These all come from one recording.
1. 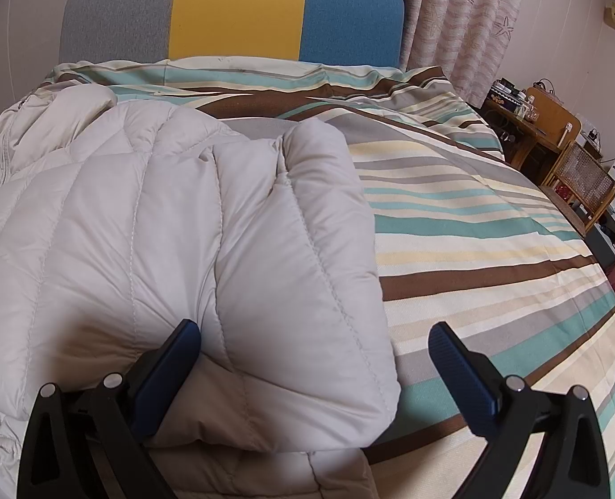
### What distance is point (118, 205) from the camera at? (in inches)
4.5 inches

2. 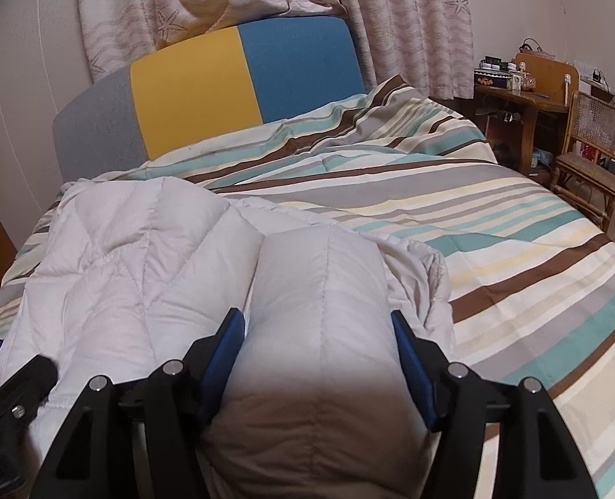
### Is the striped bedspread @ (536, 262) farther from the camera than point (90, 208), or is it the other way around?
the striped bedspread @ (536, 262)

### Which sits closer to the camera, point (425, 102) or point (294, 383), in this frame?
point (294, 383)

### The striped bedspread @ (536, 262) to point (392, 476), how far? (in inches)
8.3 inches

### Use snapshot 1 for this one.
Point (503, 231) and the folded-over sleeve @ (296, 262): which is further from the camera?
point (503, 231)

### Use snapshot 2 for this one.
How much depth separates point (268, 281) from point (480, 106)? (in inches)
36.7 inches

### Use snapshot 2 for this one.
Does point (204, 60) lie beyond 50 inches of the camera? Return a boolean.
false

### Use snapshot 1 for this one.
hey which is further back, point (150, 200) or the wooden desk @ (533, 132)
the wooden desk @ (533, 132)

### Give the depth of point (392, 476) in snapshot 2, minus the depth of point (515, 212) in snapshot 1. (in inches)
-7.0 inches

